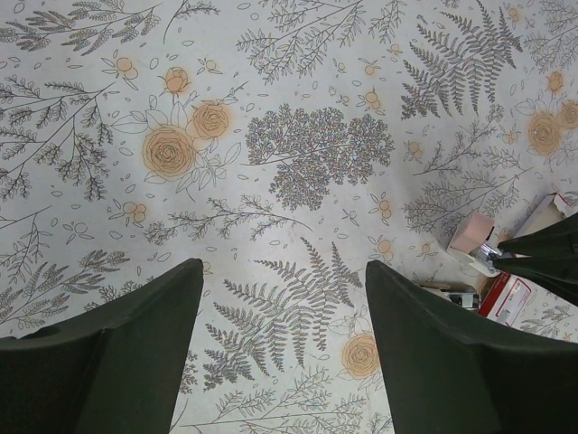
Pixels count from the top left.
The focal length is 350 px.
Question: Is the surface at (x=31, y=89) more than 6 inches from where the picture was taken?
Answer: yes

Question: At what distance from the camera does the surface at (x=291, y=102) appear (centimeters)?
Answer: Looks like 29.3 centimeters.

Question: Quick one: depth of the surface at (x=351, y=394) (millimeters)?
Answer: Looks like 310 millimeters.

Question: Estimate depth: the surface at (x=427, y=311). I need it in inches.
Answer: The camera is 3.5 inches from the surface at (x=427, y=311).

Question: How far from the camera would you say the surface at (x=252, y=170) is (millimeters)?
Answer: It's about 286 millimeters away.

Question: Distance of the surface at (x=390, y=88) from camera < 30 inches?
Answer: yes

